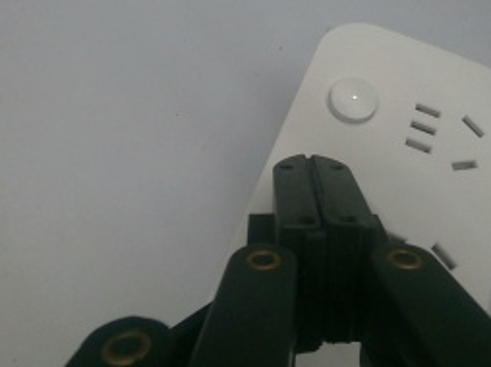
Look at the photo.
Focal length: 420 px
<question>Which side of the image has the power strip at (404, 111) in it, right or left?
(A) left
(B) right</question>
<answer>(B) right</answer>
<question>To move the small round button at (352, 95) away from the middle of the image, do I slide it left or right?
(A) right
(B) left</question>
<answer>(A) right</answer>
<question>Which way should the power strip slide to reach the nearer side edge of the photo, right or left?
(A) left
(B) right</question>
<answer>(B) right</answer>
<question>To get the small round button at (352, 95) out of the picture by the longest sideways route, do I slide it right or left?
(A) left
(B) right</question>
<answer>(A) left</answer>
